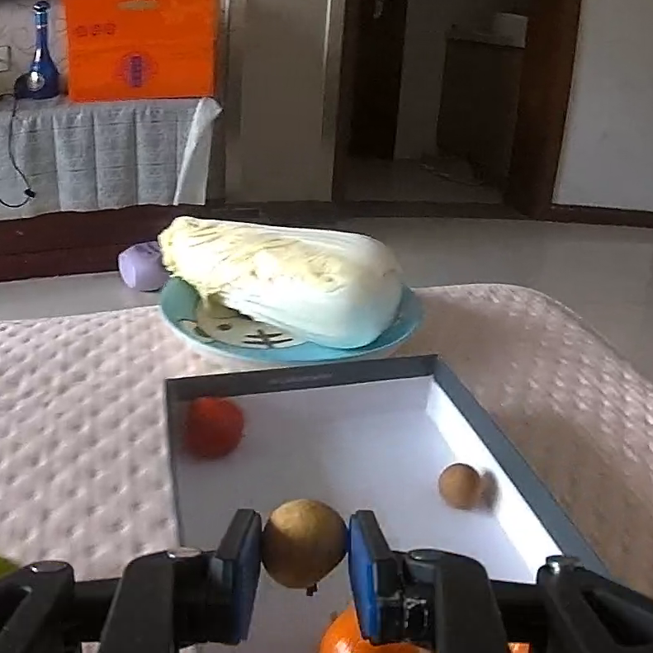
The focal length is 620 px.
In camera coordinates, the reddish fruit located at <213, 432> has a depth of 346 millimeters.
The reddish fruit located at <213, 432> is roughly 33 millimeters across.
